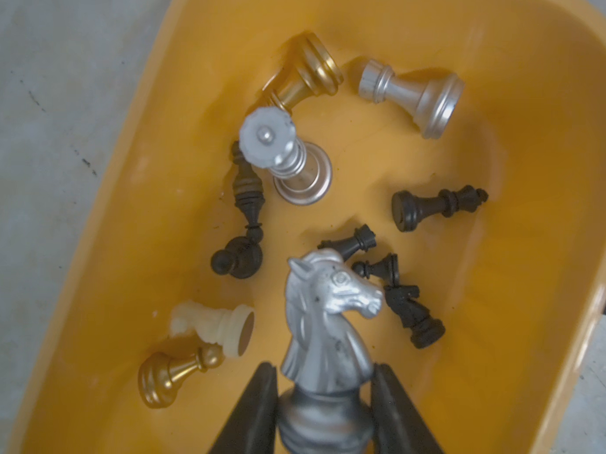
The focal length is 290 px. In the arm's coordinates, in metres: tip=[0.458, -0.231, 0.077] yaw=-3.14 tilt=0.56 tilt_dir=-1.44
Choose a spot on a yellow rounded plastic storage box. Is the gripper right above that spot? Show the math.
Yellow rounded plastic storage box: at (549, 133)
Going straight down, the gripper lands at: (312, 367)
Offset right in the image ≈ 0.092 m
Offset up in the image ≈ 0.077 m
Image right, in the arm's axes = (cos(yaw), sin(yaw)) = (cos(-3.14), sin(-3.14)) = (-1.000, -0.002)
Image up, in the arm's axes = (-sin(yaw), cos(yaw)) = (0.002, -1.000)
Move = offset right × image right + offset up × image up = 0.092 × (-1.000, -0.002) + 0.077 × (0.002, -1.000) = (-0.092, -0.077) m
Target = tip + move = (0.458, -0.231) + (-0.092, -0.077) = (0.366, -0.308) m
Length of the move = √((-0.092)² + (-0.077)²) = 0.120 m
Lined up (within 0.02 m)? 0.120 ≥ 0.02, so no
